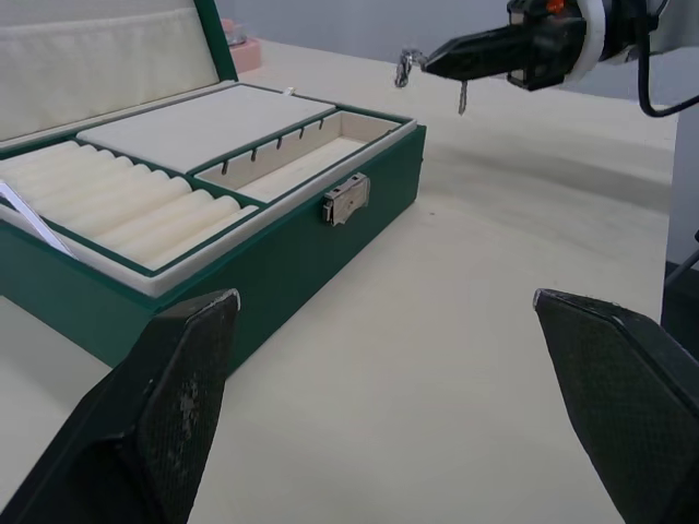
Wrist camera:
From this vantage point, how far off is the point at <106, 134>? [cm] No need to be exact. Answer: approx. 26 centimeters
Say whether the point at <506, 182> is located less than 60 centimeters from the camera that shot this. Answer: yes
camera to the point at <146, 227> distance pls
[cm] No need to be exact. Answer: approx. 18 centimeters
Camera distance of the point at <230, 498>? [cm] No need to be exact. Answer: approx. 14 centimeters
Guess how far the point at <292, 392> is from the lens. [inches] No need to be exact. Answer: approx. 7 inches
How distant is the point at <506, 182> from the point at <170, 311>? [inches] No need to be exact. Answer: approx. 13 inches
